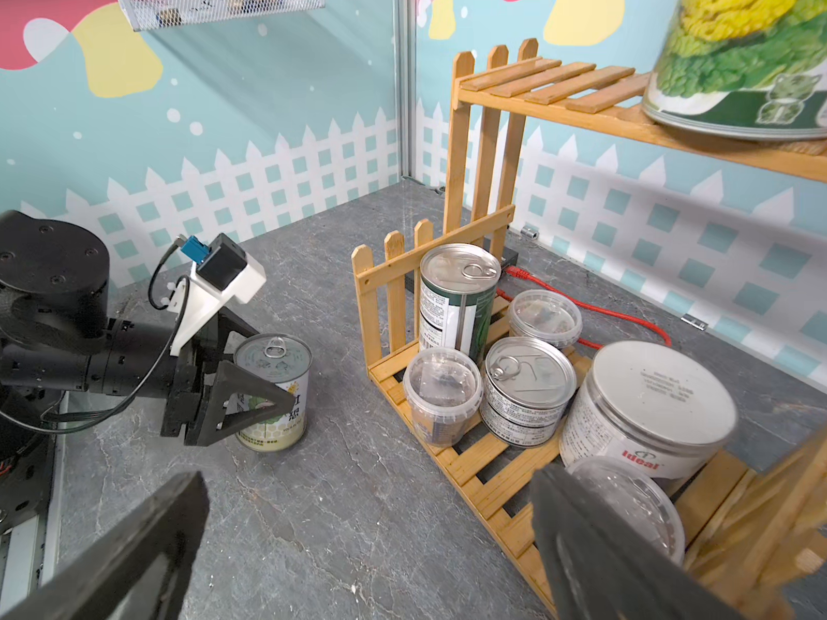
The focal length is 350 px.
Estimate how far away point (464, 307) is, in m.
0.319
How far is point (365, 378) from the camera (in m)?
0.429
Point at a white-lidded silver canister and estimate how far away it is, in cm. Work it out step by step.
Location: (528, 370)
Opposite edges: (498, 436), (546, 342)
Size in pixels = √((546 − 498)² + (436 − 342)²) = 106 px
Real size ≈ 9.4 cm
Depth = focal length × real size ÷ size in pixels = 350 × 9.4 ÷ 106 = 31.0 cm
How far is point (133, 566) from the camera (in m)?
0.069
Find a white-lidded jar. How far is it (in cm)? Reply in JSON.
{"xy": [545, 316], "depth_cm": 36.7}
